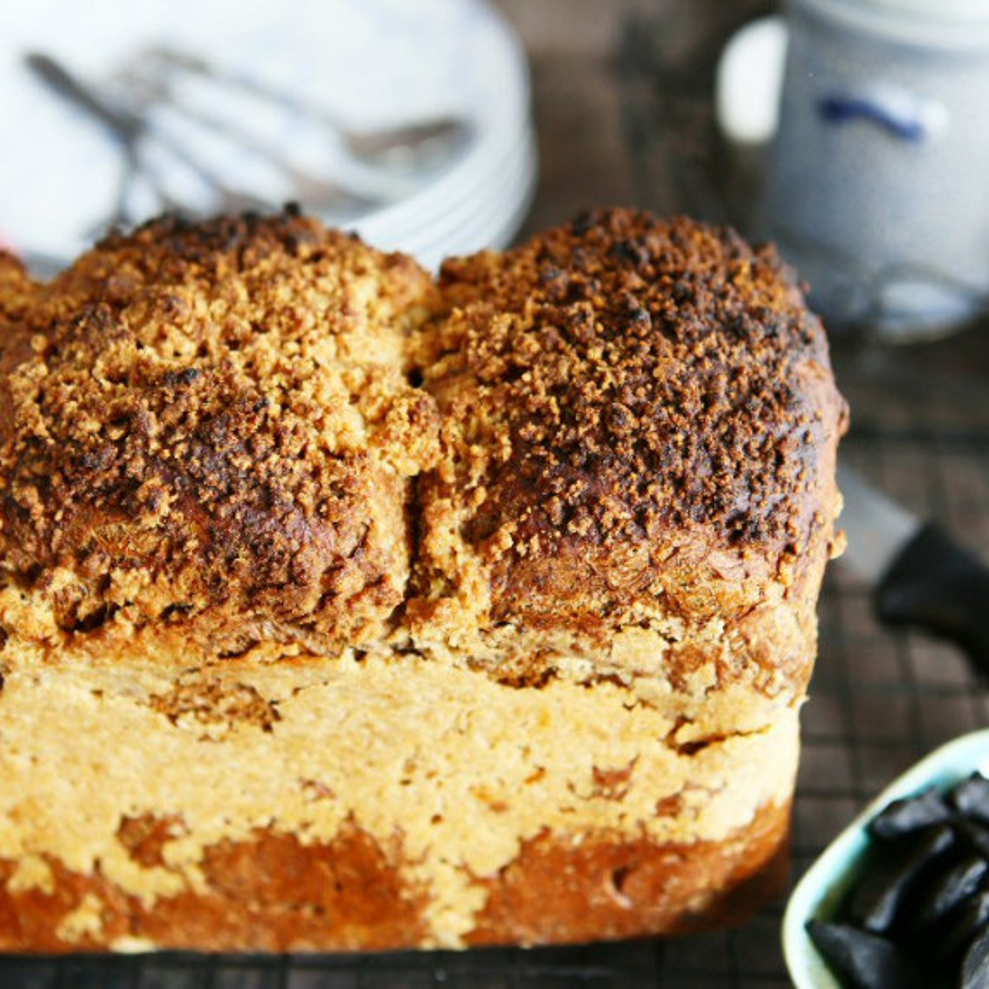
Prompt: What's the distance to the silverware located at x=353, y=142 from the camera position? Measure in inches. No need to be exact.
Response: The silverware located at x=353, y=142 sits about 24 inches away.

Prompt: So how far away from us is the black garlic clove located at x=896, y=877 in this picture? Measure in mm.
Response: Estimated at 418 millimetres.

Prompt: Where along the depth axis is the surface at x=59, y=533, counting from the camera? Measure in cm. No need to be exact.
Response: Around 38 centimetres.

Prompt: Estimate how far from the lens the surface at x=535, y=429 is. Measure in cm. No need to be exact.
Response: Close to 39 centimetres.

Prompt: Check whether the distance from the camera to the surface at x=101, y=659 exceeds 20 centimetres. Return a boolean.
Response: true

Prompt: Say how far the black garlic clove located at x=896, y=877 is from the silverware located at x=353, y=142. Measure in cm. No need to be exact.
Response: My estimate is 30 centimetres.

